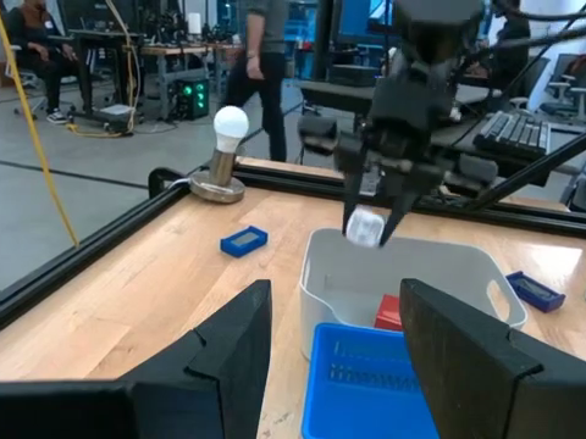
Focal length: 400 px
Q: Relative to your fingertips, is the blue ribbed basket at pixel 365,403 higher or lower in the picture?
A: Lower
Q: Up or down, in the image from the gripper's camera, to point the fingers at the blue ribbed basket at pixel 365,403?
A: Down
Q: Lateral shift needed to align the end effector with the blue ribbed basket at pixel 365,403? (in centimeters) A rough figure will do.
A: Right by 5 centimeters
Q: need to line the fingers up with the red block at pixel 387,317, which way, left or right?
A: Right
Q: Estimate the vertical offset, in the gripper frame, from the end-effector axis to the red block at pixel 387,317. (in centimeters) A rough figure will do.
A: Down by 17 centimeters
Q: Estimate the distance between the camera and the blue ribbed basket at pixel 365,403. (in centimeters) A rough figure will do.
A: 33 centimeters
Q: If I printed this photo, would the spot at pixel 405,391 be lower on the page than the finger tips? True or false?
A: True
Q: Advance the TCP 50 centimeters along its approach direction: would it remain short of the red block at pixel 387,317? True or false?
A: False
